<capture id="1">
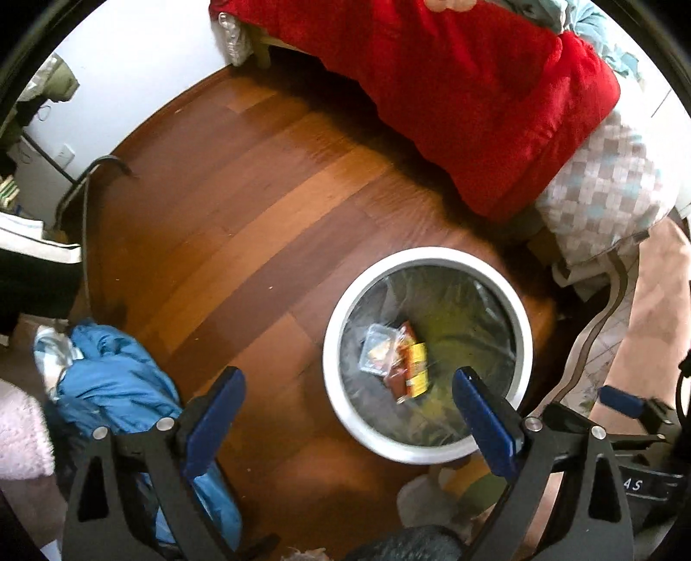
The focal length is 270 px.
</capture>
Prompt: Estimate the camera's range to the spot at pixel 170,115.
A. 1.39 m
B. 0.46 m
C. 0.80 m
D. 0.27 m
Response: C. 0.80 m

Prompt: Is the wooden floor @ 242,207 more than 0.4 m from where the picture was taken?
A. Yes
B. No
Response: A. Yes

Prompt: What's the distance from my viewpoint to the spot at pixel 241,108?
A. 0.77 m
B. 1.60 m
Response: A. 0.77 m

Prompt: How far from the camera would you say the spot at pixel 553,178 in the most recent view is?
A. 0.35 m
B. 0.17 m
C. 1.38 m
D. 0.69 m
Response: A. 0.35 m

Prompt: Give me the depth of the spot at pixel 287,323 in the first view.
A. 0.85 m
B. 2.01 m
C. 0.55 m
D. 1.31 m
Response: C. 0.55 m

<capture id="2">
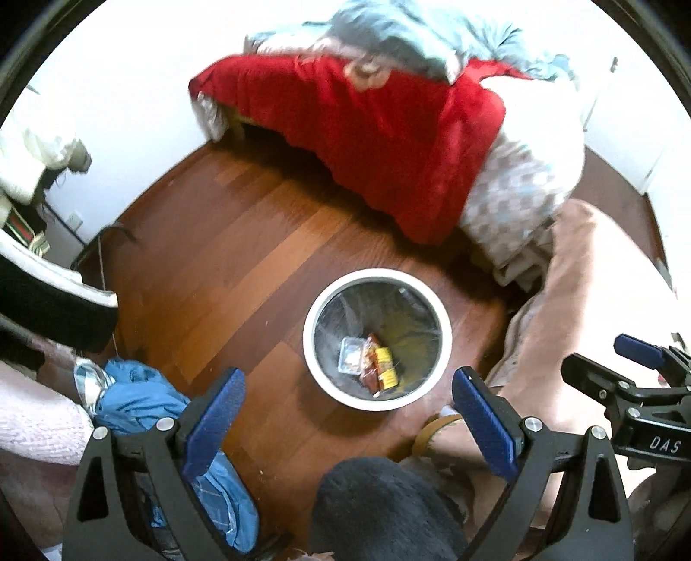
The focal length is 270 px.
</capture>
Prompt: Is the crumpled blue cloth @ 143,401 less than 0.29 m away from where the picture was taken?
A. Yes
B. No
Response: B. No

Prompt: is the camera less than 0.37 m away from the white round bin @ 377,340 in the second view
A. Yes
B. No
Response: B. No

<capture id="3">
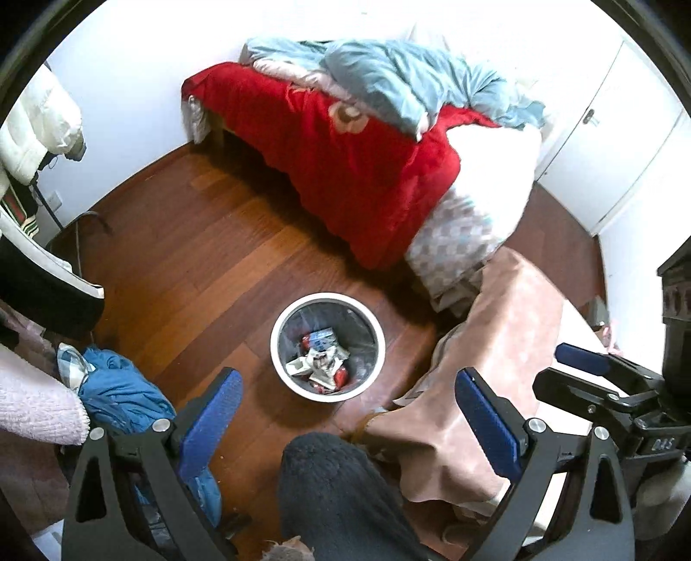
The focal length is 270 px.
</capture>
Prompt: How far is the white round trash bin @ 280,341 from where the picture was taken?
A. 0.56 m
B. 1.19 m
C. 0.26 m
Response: A. 0.56 m

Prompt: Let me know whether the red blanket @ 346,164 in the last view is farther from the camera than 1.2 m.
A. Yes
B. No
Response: B. No

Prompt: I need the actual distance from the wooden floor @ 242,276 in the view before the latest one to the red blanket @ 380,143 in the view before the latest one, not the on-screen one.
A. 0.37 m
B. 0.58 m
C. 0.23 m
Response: B. 0.58 m

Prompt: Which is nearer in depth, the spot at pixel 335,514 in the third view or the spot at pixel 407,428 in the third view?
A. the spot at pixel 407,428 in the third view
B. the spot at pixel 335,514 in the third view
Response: B. the spot at pixel 335,514 in the third view

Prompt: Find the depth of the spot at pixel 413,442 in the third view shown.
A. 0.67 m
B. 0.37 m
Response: B. 0.37 m

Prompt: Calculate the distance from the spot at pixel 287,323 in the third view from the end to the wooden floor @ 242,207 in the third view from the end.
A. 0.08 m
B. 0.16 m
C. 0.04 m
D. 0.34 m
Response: D. 0.34 m

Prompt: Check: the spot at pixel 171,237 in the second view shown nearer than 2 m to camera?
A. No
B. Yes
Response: B. Yes

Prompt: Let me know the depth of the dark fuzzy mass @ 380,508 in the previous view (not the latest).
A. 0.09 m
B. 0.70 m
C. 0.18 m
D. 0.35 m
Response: C. 0.18 m

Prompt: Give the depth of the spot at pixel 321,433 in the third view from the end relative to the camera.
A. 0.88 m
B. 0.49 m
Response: B. 0.49 m

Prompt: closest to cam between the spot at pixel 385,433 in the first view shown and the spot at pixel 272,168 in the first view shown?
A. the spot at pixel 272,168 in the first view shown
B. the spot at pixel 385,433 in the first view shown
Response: B. the spot at pixel 385,433 in the first view shown

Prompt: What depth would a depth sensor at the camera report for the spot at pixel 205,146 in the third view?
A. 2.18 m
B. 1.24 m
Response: B. 1.24 m

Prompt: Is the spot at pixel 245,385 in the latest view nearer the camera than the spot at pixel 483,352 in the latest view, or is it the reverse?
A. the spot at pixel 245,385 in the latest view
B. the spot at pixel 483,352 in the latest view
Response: B. the spot at pixel 483,352 in the latest view

